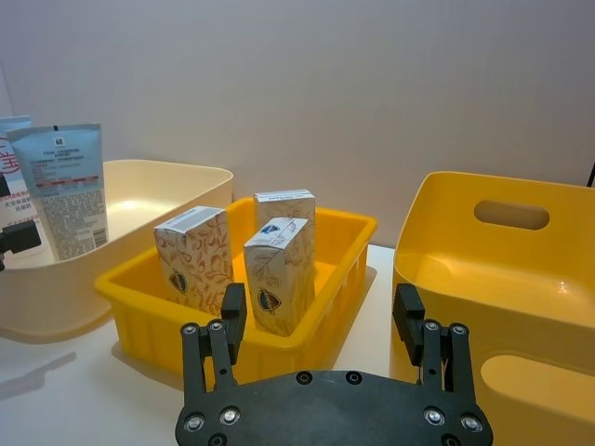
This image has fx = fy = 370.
distance from camera to the spot at (423,16) in mm?
Approximately 406 millimetres.
The spot at (145,124) is how far from the camera in mm?
Approximately 618 millimetres.
Which is nearer to the camera, would you say: the spot at (233,406) or the spot at (345,24)?
The spot at (233,406).
Say whether the spot at (515,122) sits closer to the lens than the spot at (107,172) does.
Yes.
Report the depth value at the spot at (48,74). [mm]
Approximately 663 millimetres.
